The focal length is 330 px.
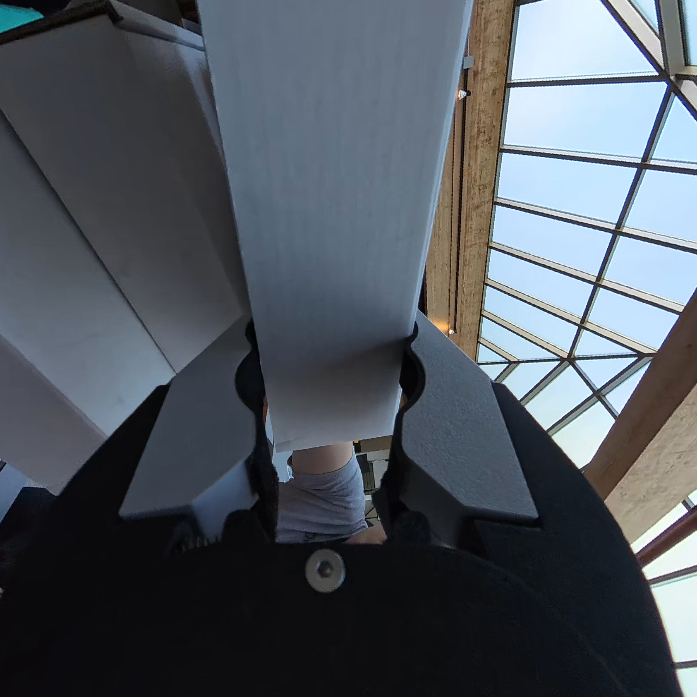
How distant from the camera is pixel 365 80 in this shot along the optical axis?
6.7 centimetres

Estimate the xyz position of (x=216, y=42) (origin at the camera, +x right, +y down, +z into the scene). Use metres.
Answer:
(-0.025, -0.059, 0.061)

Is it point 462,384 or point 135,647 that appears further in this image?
point 462,384

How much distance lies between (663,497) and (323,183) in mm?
3260

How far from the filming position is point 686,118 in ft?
11.83

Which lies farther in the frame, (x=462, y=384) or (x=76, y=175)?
(x=76, y=175)

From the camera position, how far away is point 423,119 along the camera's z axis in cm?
7.3

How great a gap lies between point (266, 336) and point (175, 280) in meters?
0.07

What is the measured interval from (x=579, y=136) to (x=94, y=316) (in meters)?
6.04

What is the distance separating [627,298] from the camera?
5011 mm

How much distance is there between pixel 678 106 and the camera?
359.1cm

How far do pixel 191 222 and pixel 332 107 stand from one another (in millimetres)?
88

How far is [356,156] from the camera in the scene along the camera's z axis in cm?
7.5

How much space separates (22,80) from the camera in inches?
3.97

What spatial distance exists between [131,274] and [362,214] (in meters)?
0.12

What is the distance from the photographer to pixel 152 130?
11.2 centimetres

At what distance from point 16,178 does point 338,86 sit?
0.401 ft

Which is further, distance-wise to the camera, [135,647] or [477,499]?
[477,499]

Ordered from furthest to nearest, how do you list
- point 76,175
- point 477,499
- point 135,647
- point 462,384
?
point 76,175, point 462,384, point 477,499, point 135,647

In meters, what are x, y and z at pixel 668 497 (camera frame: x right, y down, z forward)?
(2.128, 0.980, 2.354)

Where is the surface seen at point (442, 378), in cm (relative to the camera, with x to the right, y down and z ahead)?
(2.6, 0.8, 9.5)

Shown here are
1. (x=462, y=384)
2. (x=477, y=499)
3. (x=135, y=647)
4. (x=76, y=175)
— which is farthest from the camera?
(x=76, y=175)

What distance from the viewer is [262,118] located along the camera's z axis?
6.9 centimetres
